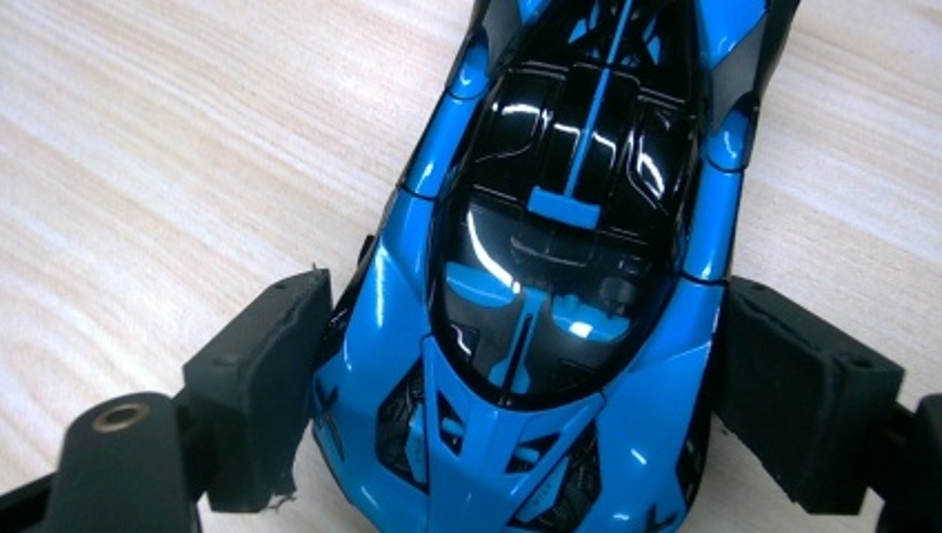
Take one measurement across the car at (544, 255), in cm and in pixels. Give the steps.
Physical size ≈ 5.6 cm
Endpoints: (381, 223), (723, 292)
Size in pixels = √((723 - 381)² + (292 - 223)²) = 349 px
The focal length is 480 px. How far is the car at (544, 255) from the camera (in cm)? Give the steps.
Depth = focal length × physical size / size in pixels = 480 × 5.6 / 349 = 7.7 cm
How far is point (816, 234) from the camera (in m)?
0.11
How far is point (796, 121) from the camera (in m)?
0.12
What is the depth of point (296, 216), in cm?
12.1
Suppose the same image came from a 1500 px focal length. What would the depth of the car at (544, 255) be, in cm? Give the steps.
Depth = focal length × physical size / size in pixels = 1500 × 5.6 / 349 = 24.1 cm
